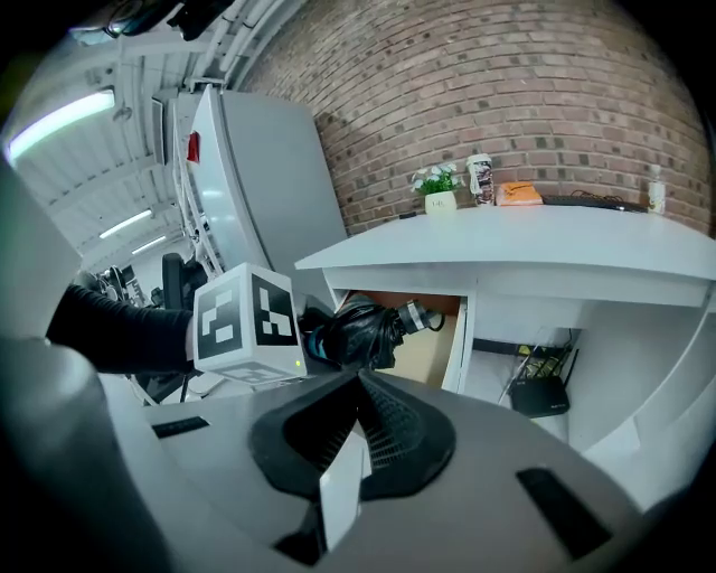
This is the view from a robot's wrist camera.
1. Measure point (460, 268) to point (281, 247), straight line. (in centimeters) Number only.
60.4
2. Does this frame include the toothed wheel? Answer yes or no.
No
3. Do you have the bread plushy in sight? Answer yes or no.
No
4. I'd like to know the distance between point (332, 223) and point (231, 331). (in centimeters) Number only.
82.1
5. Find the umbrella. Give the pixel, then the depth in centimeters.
(360, 330), 19.9 centimetres
